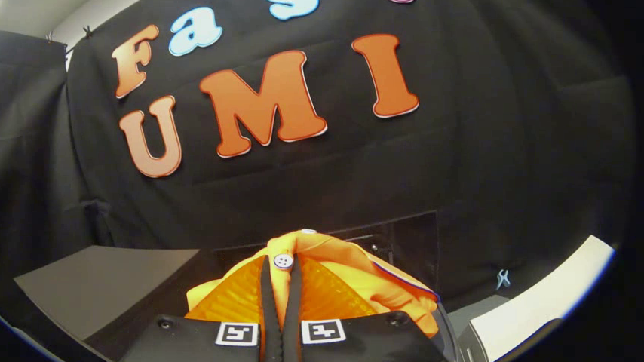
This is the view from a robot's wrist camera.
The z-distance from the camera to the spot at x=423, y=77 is 71.9 cm.
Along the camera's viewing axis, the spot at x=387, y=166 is 78.0 cm out.
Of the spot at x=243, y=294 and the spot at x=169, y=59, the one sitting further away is the spot at x=169, y=59.
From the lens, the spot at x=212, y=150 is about 74.2 cm away.
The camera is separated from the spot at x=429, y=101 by 73.8 cm.
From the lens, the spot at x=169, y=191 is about 77.7 cm away.
